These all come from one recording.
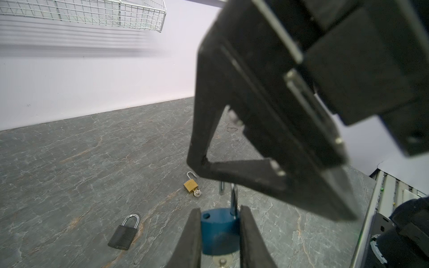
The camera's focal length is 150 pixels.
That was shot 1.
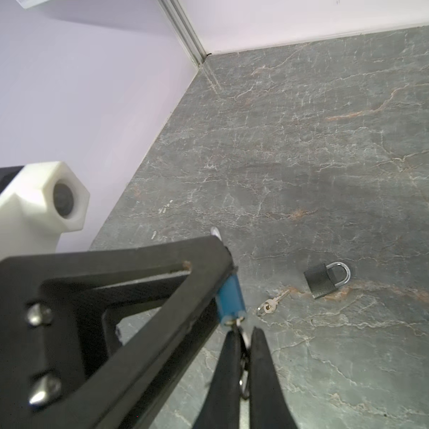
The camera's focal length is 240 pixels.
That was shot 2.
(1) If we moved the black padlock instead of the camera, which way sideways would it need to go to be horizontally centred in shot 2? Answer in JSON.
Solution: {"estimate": "left"}
